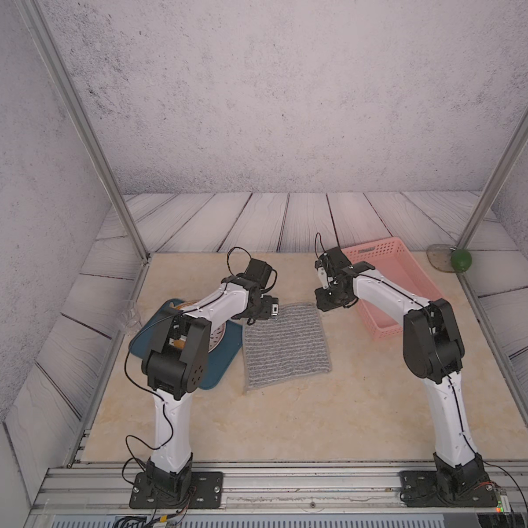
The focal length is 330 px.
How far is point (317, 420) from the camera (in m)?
0.850
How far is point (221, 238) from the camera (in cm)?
122.6
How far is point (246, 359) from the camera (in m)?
0.961
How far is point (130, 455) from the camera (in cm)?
73.2
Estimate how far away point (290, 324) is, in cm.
103.2
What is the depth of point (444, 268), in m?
1.199
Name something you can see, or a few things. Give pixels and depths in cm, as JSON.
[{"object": "grey round coaster", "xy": [441, 256], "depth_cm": 122.9}, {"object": "green ball", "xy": [461, 260], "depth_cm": 116.4}]
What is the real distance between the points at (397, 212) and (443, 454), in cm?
75.7
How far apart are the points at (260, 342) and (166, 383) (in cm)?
45.9
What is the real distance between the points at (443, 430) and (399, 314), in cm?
23.9
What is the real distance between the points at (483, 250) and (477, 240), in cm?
6.0
